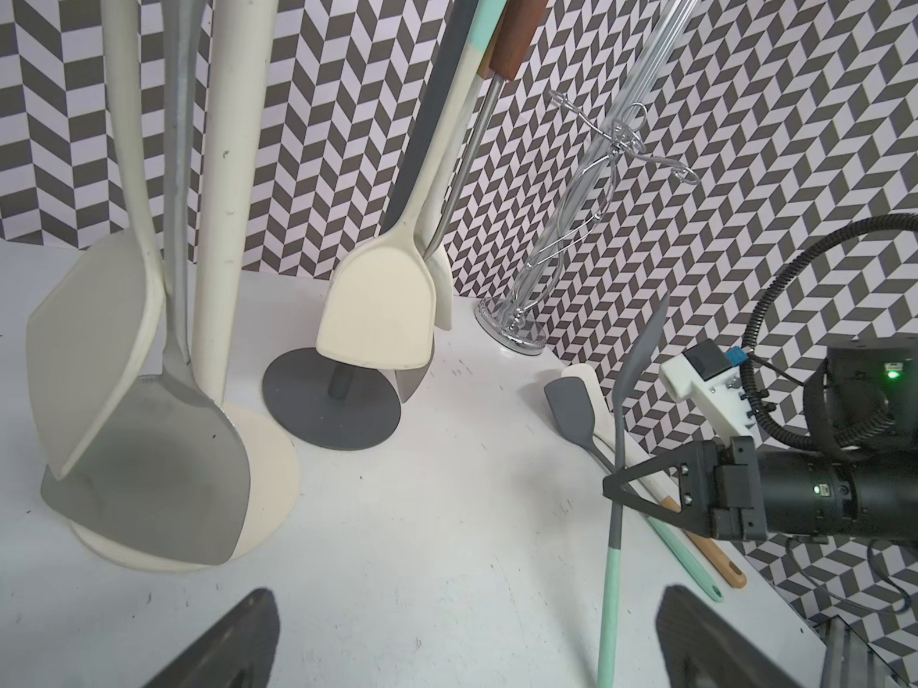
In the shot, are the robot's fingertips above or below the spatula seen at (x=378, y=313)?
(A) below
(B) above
A
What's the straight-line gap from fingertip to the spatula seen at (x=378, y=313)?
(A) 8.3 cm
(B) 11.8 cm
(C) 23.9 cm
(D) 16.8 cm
C
